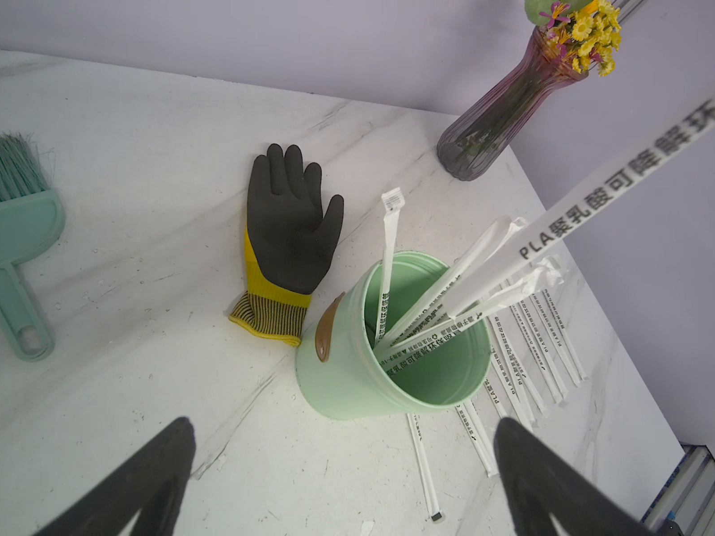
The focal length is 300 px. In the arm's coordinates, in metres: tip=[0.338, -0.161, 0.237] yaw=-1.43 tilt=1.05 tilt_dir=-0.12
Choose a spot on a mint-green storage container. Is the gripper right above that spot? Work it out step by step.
Mint-green storage container: at (344, 371)
Going straight down, the gripper lands at: (249, 445)
Gap right in the picture ≈ 0.045 m
Gap up in the picture ≈ 0.042 m
Picture right, in the arm's axes = (cos(yaw), sin(yaw)) = (cos(-1.43), sin(-1.43)) = (0.140, -0.990)
Picture up, in the arm's axes = (-sin(yaw), cos(yaw)) = (0.990, 0.140)
Move = gap right · picture right + gap up · picture up = 0.045 · (0.140, -0.990) + 0.042 · (0.990, 0.140) = (0.048, -0.039) m
Target = tip + move = (0.338, -0.161) + (0.048, -0.039) = (0.386, -0.200) m
Length of the move = √(0.048² + (-0.039)²) = 0.062 m
Lined up (within 0.02 m)? 0.062 ≥ 0.02, so no
